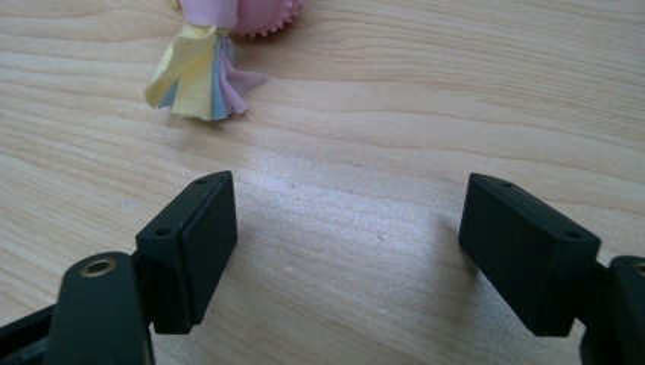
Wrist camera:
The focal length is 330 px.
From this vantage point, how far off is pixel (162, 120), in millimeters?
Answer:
Around 126 mm.
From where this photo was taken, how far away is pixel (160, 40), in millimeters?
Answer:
That's 147 mm.
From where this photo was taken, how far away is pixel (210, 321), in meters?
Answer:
About 0.092 m from the camera.
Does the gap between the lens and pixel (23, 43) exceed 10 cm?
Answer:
yes
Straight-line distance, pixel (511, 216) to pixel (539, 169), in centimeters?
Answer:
Looks like 5.8 cm.
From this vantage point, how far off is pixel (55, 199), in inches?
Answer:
Estimated at 4.3 in.
